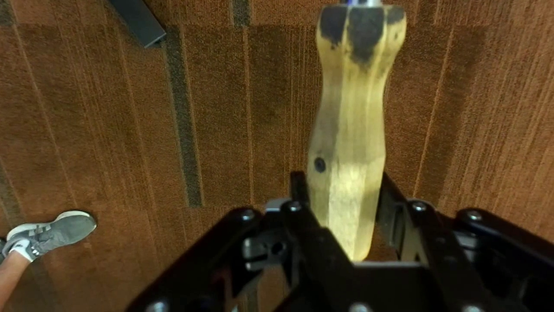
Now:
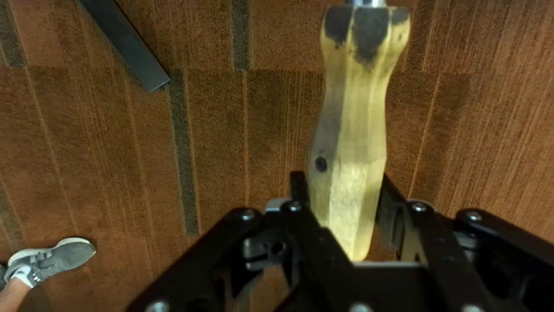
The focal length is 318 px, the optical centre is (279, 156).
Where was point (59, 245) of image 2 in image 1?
[58, 219]
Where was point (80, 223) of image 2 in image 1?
[79, 195]
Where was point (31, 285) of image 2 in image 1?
[30, 258]
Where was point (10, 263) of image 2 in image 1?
[9, 237]
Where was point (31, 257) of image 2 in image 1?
[30, 231]
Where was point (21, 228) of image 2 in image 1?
[19, 201]
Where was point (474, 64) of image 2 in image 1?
[490, 15]
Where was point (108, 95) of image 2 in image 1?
[103, 56]
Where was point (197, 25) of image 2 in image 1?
out of view
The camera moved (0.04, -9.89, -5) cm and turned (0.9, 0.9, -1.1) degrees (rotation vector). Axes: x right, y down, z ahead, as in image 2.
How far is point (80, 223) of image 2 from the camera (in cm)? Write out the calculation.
Same point in image 1: (79, 195)
Lens distortion: small
With the camera's turn undone = (79, 195) rotated by (-0.9, -0.9, 1.1) degrees = (71, 197)
Parallax in y = 197 - 223 = -26 px
Pixels from centre = 197 - 156 = 41 px
Depth = (focal length * move down - pixels from centre * move ahead) / parallax = (318 * (-9.89) - 41 * (-5)) / (-26) = (-3145.02 - (-205)) / (-26) = -2940.02 / (-26) = 113.1 cm
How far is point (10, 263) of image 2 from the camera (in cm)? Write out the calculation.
Same point in image 1: (9, 237)
Lens distortion: small
With the camera's turn undone = (9, 237) rotated by (-0.9, -0.9, 1.1) degrees = (-2, 238)
Parallax in y = 238 - 263 = -25 px
Pixels from centre = 238 - 156 = 82 px
Depth = (focal length * move down - pixels from centre * move ahead) / parallax = (318 * (-9.89) - 82 * (-5)) / (-25) = (-3145.02 - (-410)) / (-25) = -2735.02 / (-25) = 109.4 cm
